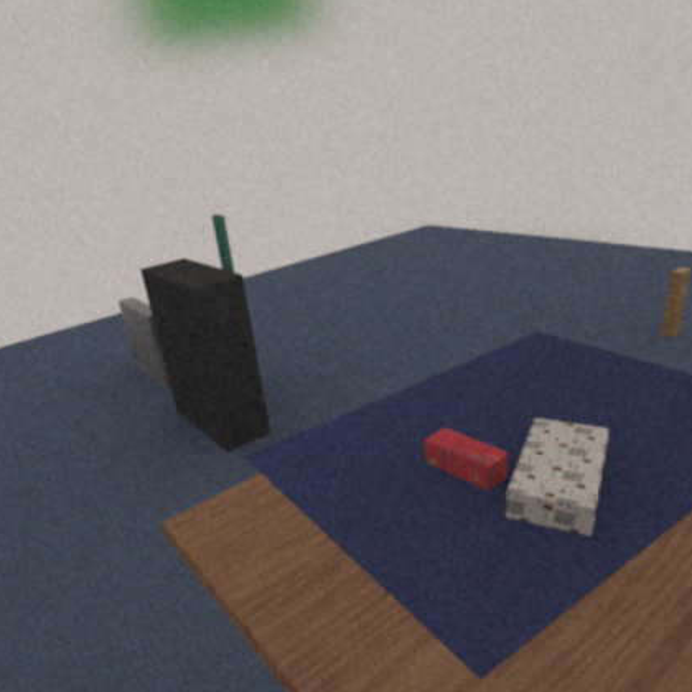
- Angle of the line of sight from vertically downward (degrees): 68 degrees
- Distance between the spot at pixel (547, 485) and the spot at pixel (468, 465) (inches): 3.9 inches
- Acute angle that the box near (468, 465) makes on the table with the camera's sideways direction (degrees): 47 degrees
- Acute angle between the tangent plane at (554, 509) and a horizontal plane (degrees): 89 degrees
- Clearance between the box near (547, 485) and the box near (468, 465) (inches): 0.6 inches
